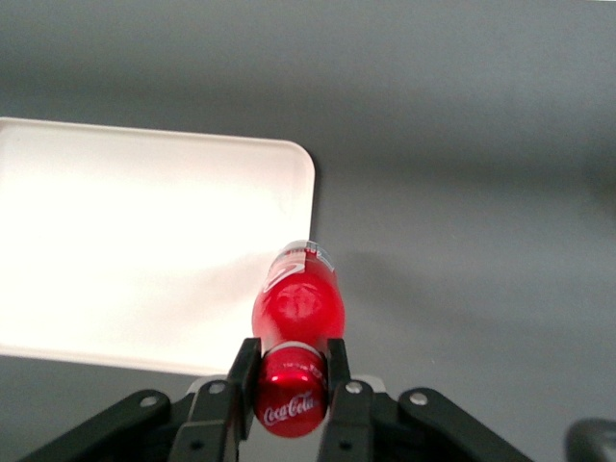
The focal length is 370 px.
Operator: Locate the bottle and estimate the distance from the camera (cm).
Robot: (296,303), 17 cm
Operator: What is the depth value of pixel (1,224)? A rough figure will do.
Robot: 41 cm
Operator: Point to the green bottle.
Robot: I can't spot any green bottle.
